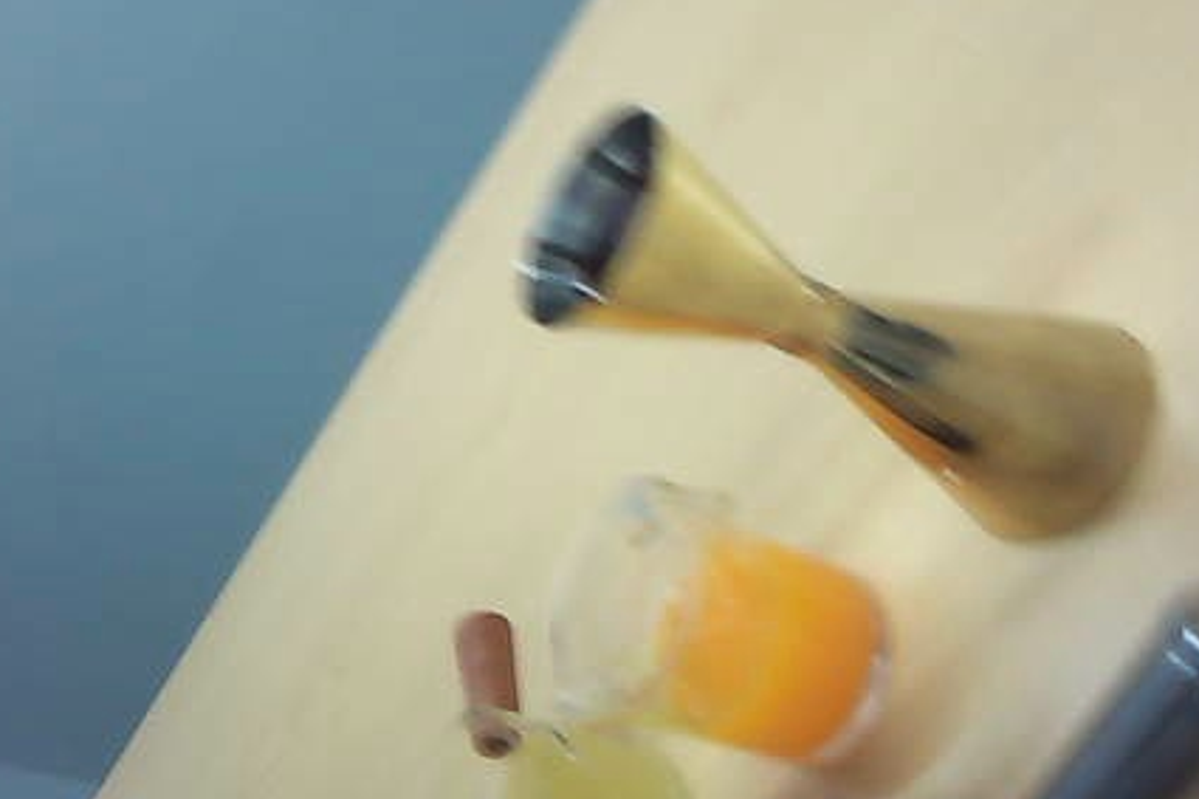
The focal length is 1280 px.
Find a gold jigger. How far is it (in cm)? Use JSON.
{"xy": [1025, 410], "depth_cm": 26.0}
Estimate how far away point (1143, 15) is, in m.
0.31
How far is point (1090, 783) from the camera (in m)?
0.16
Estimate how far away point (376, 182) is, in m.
1.78
